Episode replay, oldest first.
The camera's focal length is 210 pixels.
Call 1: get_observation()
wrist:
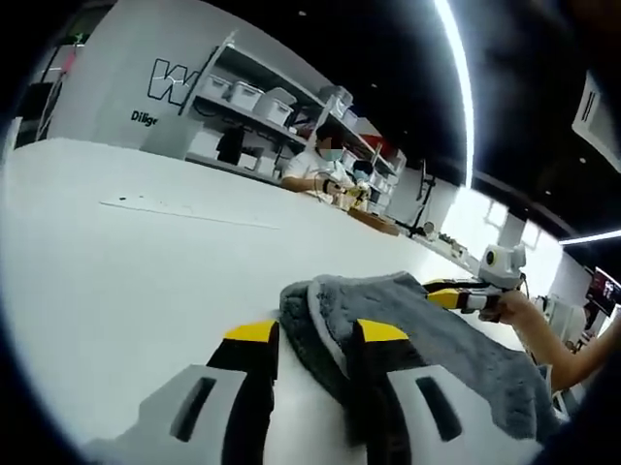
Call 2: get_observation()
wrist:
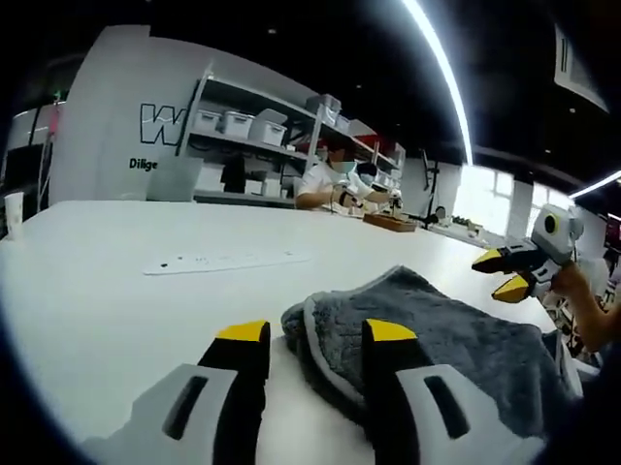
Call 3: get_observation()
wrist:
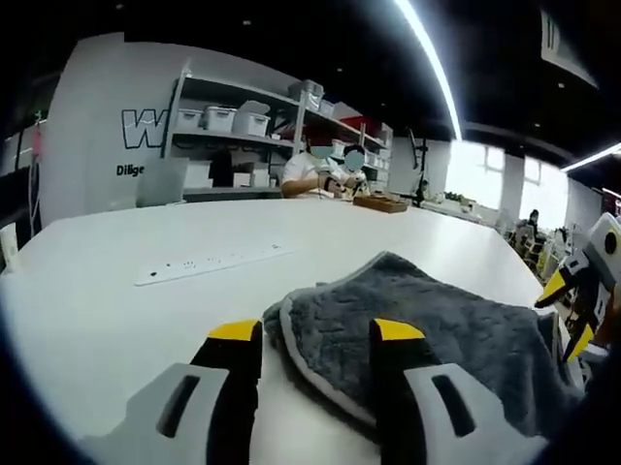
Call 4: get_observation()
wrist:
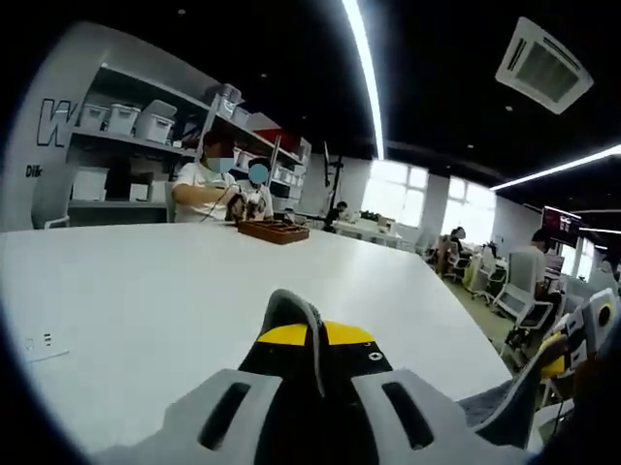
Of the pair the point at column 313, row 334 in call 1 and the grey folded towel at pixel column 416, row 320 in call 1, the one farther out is the grey folded towel at pixel column 416, row 320 in call 1.
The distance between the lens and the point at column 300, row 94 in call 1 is 202.4 cm.
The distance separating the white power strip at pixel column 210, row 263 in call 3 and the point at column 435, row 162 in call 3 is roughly 610.2 cm.
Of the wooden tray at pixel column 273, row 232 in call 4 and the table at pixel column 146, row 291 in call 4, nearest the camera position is the table.
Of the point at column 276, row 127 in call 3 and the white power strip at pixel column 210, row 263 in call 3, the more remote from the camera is the point at column 276, row 127 in call 3.
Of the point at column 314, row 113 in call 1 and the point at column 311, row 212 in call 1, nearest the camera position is the point at column 311, row 212 in call 1.
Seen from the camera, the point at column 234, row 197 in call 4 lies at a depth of 98.6 cm.
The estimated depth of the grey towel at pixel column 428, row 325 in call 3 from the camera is 16.6 cm.
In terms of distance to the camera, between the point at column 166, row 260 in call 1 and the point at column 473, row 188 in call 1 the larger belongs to the point at column 473, row 188 in call 1.
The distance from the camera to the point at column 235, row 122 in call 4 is 219.1 cm.
